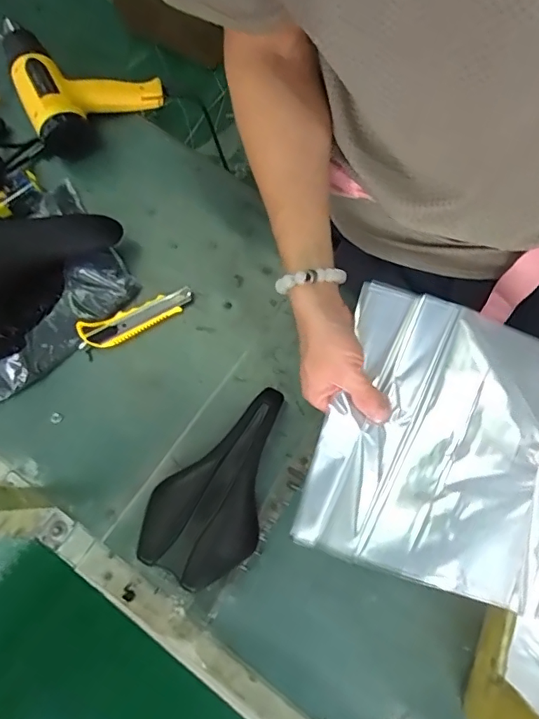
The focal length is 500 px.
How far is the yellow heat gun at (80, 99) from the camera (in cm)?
78.6
